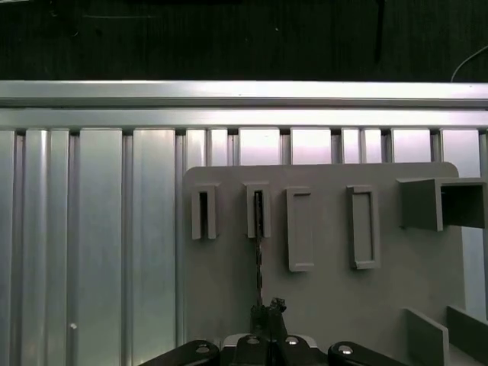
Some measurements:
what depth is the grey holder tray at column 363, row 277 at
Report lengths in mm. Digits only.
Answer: 221
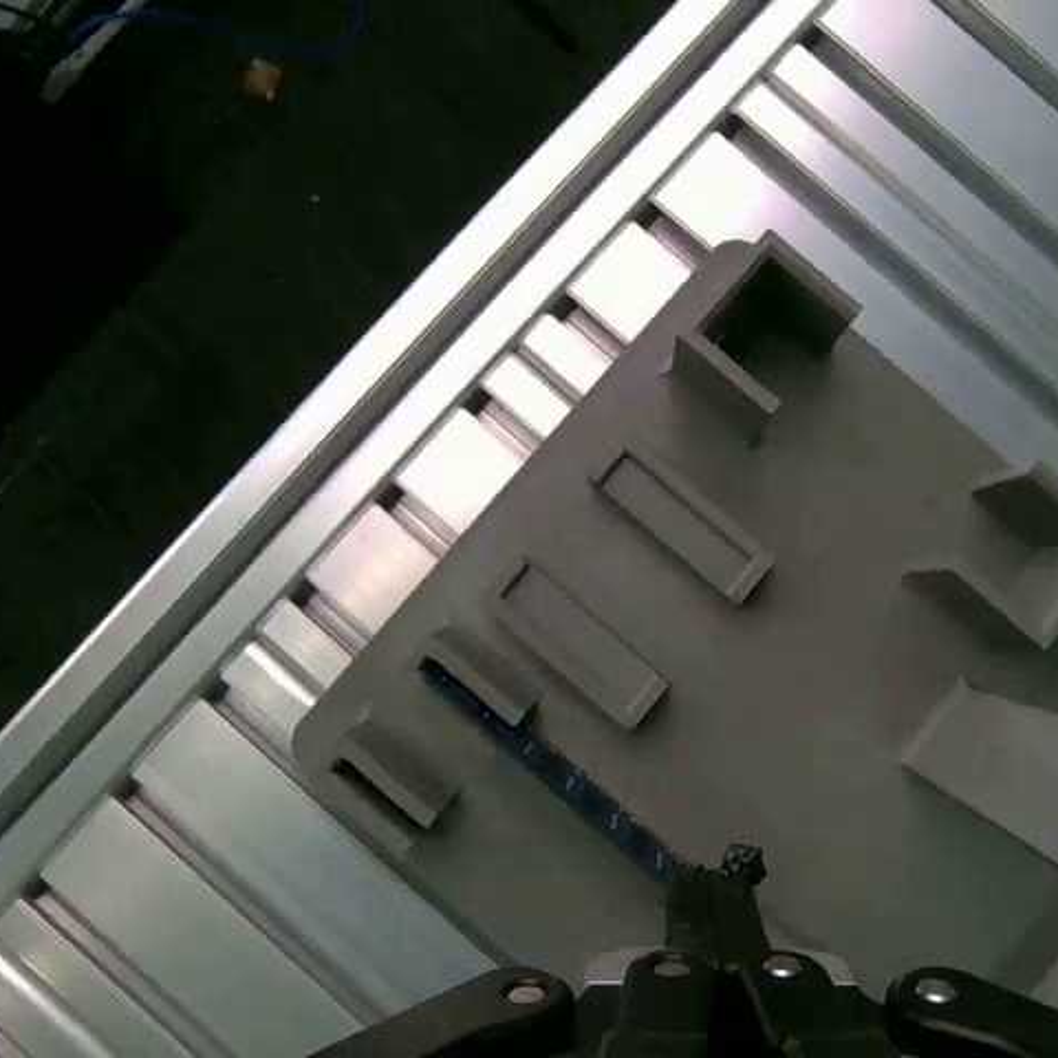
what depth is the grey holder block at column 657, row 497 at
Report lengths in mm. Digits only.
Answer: 253
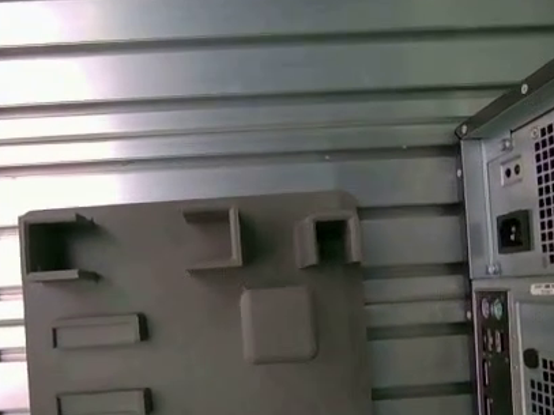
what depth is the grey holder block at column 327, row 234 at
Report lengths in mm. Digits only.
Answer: 334
